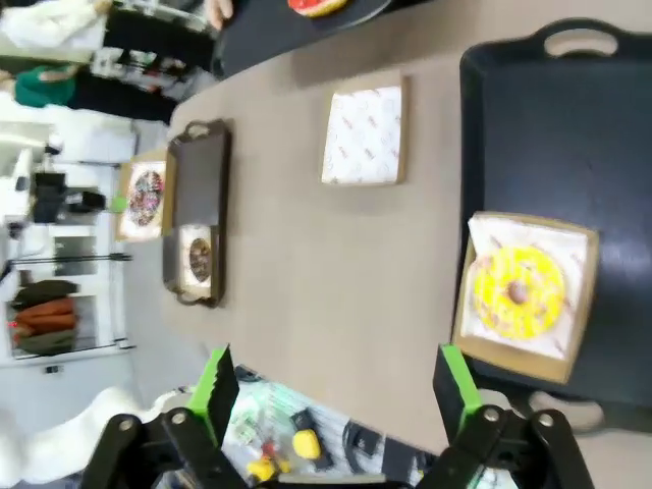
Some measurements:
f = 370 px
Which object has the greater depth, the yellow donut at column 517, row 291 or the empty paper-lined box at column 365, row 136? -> The empty paper-lined box
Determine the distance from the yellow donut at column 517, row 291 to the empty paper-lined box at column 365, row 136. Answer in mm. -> Approx. 287 mm
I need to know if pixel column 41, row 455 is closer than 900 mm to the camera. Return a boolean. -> True
